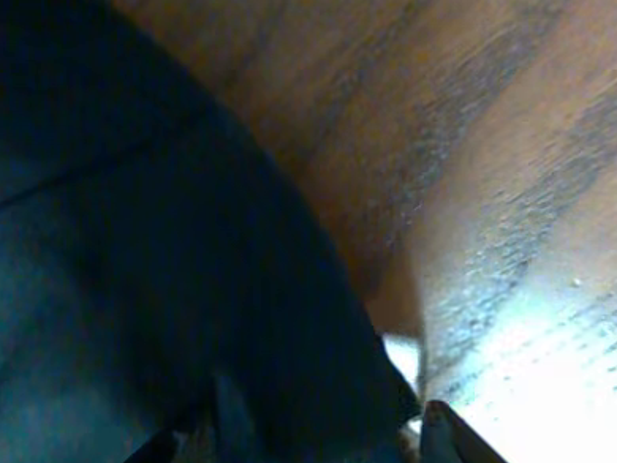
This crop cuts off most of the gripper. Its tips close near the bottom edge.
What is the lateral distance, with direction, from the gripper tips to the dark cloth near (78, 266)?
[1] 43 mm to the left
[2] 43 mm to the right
1
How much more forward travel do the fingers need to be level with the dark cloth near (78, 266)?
11 mm.
